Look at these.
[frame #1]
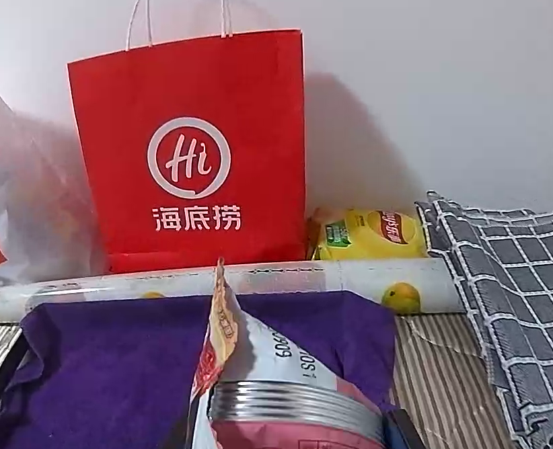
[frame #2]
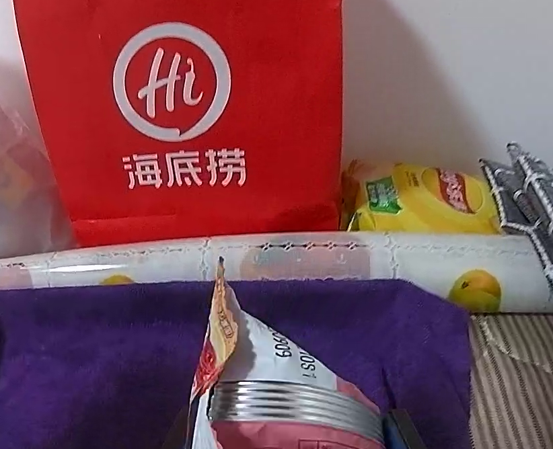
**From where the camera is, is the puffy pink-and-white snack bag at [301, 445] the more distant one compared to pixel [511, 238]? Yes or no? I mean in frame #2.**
No.

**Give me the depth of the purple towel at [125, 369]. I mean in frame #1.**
345 millimetres.

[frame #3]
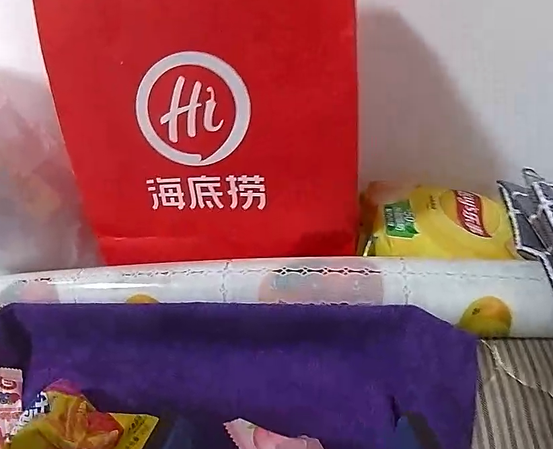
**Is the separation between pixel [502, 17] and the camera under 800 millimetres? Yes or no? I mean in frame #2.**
Yes.

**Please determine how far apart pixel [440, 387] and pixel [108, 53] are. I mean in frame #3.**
308 millimetres.

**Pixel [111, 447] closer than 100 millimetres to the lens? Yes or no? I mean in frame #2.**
No.

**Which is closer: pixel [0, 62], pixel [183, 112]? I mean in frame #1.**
Pixel [183, 112].

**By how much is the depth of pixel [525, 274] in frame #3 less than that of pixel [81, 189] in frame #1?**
220 millimetres.

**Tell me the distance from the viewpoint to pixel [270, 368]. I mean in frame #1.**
94 millimetres.

